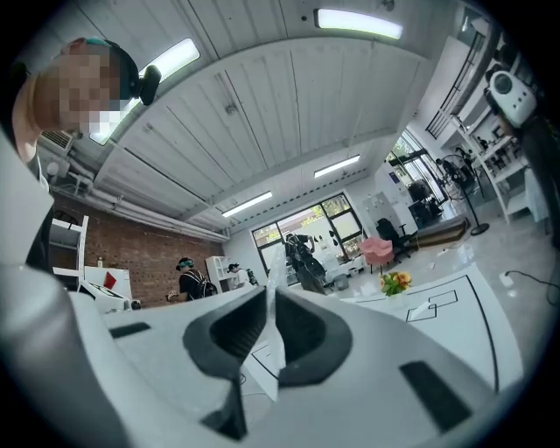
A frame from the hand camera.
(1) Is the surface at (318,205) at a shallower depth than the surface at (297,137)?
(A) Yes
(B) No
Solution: B
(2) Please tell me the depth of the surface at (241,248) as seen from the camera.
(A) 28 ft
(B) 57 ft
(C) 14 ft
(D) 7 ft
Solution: C
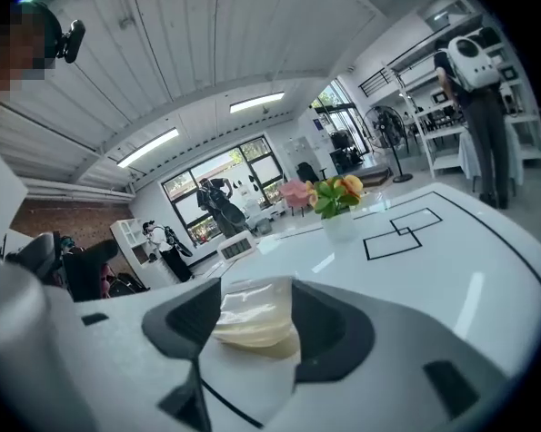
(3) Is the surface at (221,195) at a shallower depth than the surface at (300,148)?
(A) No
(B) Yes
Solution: B
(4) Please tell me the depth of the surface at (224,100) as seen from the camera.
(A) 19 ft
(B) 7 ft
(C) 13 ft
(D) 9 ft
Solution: B
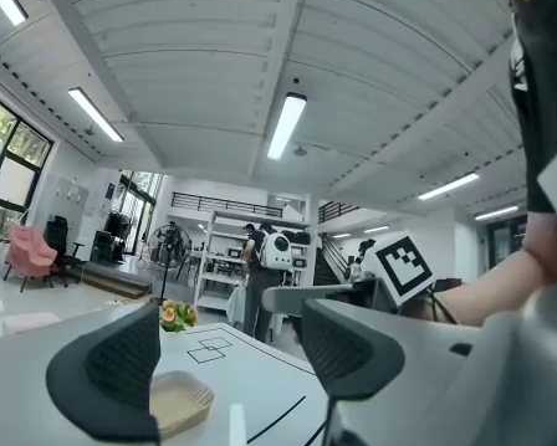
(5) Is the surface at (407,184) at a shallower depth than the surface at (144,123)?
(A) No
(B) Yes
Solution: A
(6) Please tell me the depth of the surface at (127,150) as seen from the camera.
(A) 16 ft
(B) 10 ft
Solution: B
